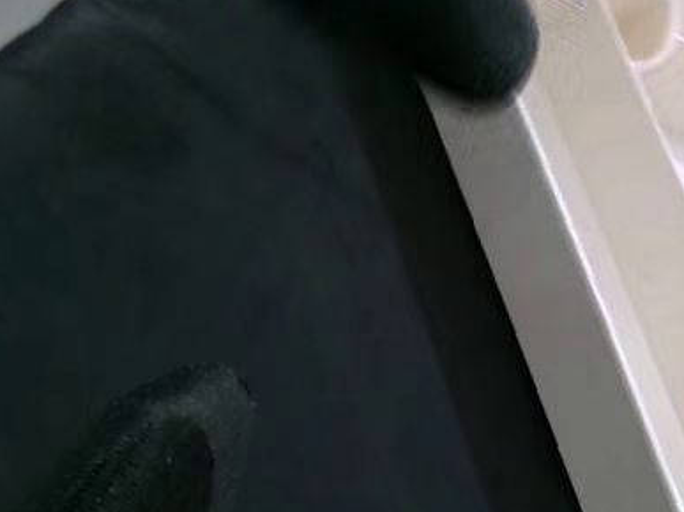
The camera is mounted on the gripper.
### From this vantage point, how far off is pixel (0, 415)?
15.3 cm.

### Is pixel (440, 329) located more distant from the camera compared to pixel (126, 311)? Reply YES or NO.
YES.

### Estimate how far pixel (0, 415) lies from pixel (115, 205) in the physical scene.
5.6 cm.

